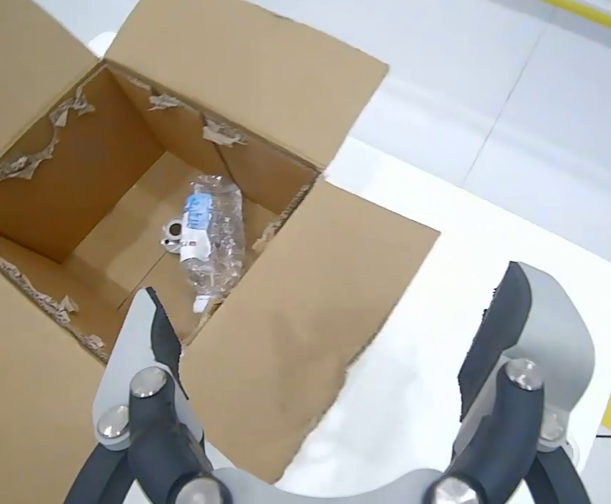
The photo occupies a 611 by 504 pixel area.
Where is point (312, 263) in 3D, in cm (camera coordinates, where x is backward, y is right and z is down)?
(-27.9, 0.6, 1.1)

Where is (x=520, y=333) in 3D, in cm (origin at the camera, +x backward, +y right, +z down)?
(-7.5, 5.0, 1.9)

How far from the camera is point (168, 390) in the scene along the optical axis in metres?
0.084

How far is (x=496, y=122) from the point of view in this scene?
3.930 feet

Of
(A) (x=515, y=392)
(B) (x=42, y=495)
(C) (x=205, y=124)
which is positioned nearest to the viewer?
(A) (x=515, y=392)

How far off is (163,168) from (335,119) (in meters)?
0.322

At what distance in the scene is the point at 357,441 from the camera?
0.379 m

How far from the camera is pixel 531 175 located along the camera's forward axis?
1103 mm

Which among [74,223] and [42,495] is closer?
[42,495]

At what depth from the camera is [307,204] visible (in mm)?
300

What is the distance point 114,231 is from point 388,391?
0.421 meters

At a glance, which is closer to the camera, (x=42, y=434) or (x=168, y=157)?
(x=42, y=434)

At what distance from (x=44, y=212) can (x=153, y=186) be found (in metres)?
0.136

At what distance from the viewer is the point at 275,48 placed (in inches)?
13.81

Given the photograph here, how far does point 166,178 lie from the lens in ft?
1.743

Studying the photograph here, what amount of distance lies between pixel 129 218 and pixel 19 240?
126mm

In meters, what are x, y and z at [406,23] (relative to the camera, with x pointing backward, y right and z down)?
(-1.431, 0.433, -0.991)

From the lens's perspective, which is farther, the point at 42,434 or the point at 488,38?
the point at 488,38

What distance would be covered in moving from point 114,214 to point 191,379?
34.3 cm

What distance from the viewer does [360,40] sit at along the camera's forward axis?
1.424m

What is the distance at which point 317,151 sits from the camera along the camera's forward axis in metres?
0.317

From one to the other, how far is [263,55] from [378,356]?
351 millimetres

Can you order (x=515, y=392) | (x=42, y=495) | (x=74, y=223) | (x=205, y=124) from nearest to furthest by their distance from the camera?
(x=515, y=392) < (x=42, y=495) < (x=205, y=124) < (x=74, y=223)
